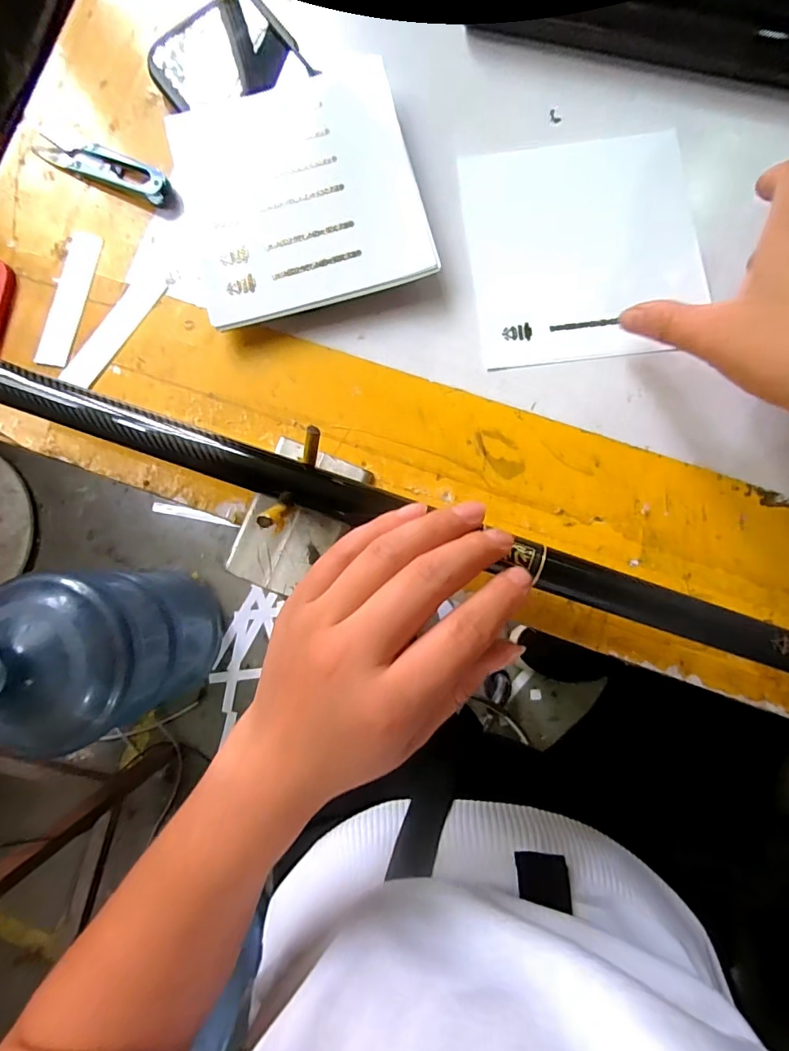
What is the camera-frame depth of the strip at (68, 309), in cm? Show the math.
Edge pixels: (89, 233), (48, 366)
Real size parallel to the image plane ~ 8.5 cm
Apparent size = sqrt((89 - 48)**2 + (366 - 233)**2) = 139 px
Focal length ~ 470 px
Distance from the camera = focal length * real size / apparent size = 470 * 8.5 / 139 = 28.7 cm
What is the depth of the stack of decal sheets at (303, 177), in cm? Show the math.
Edge pixels: (187, 228), (411, 164)
Real size parallel to the image plane ~ 13.7 cm
Apparent size = sqrt((411 - 187)**2 + (228 - 164)**2) = 233 px
Distance from the camera = focal length * real size / apparent size = 470 * 13.7 / 233 = 27.6 cm
